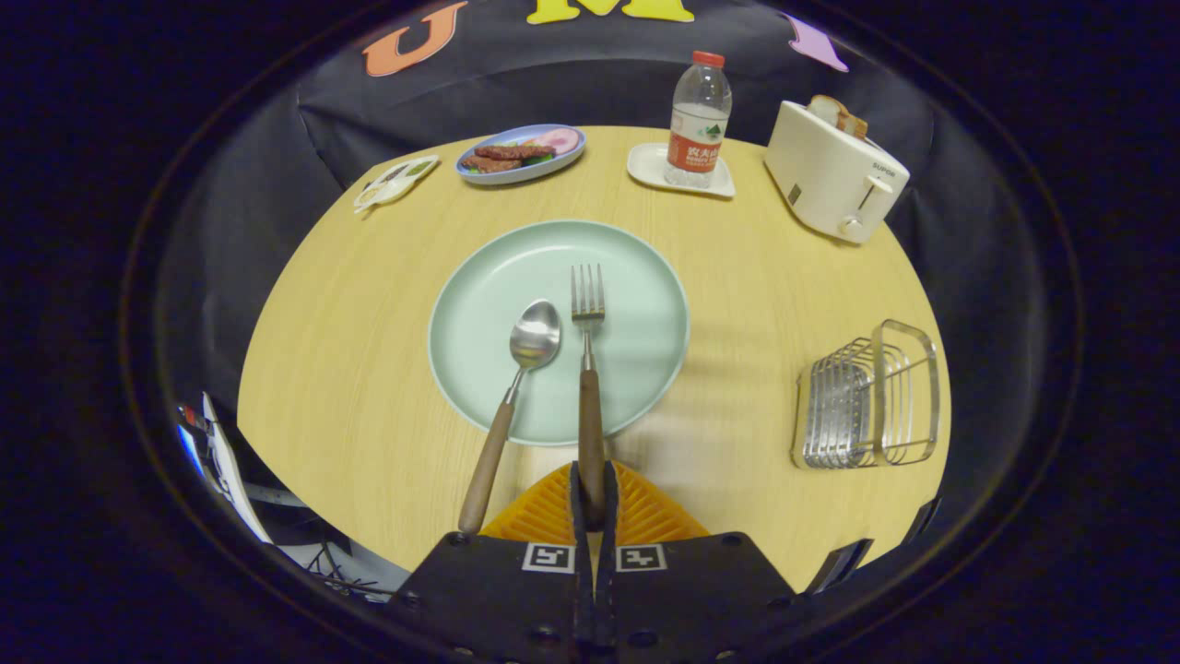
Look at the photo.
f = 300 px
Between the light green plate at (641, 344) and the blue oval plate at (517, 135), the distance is forty-nine centimetres.
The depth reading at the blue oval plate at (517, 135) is thirty-nine centimetres.
